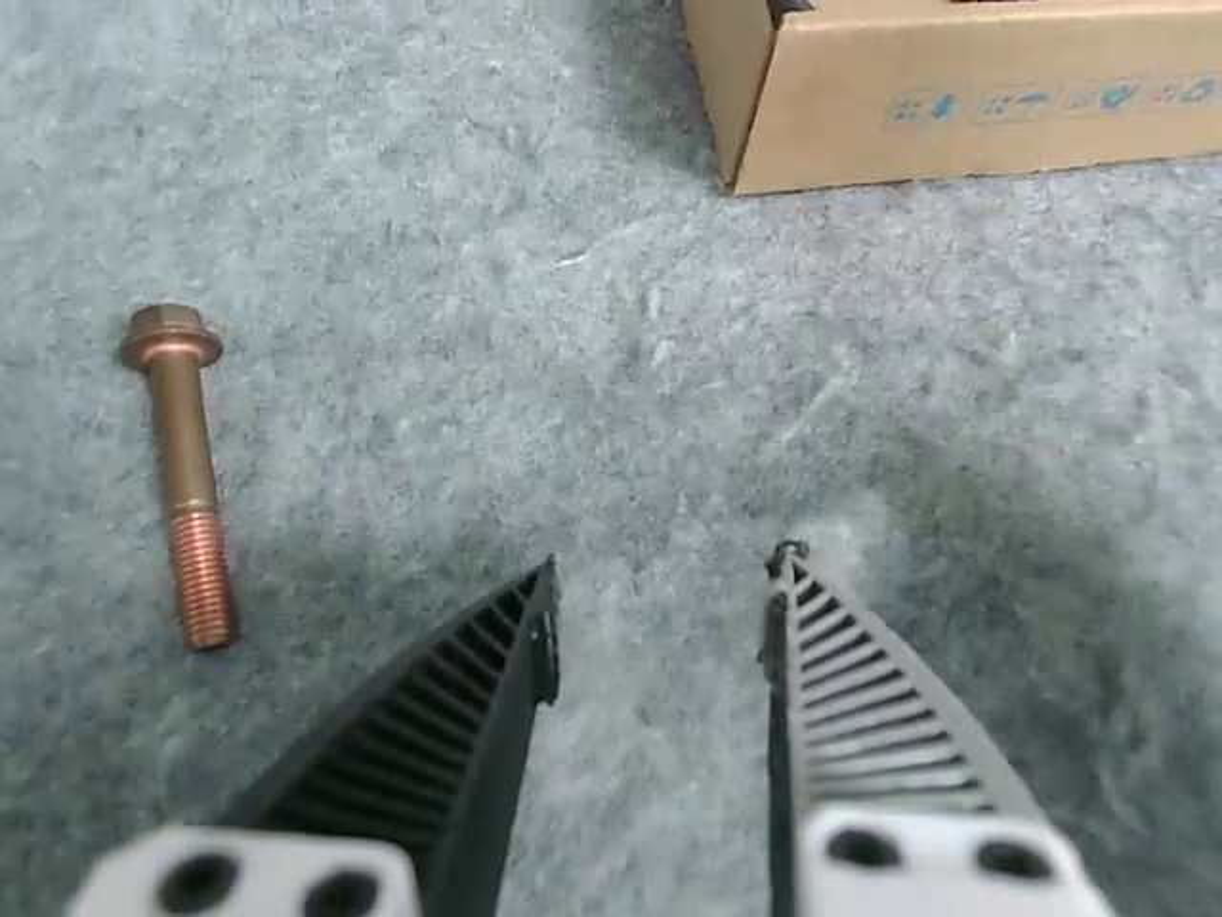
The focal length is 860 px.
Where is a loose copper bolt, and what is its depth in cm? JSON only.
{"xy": [178, 480], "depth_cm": 17.8}
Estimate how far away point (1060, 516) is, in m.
0.192
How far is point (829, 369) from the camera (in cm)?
20.4
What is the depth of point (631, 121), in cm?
23.2
